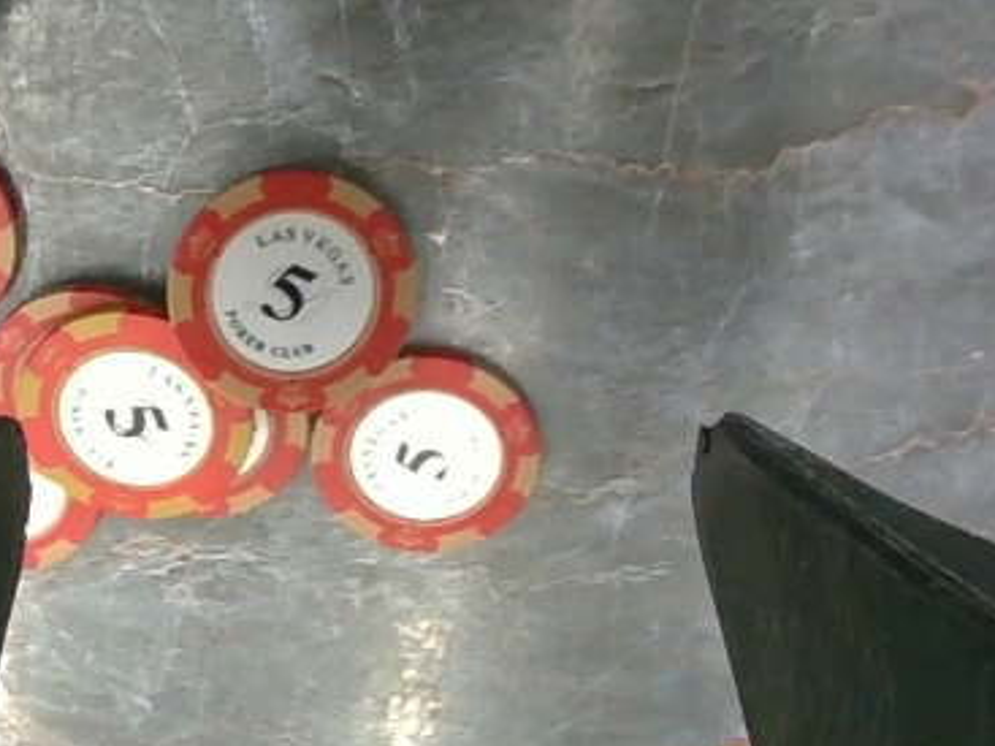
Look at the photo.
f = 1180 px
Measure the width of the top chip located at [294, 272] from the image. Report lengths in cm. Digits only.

3.9

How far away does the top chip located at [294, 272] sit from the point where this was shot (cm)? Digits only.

18.7

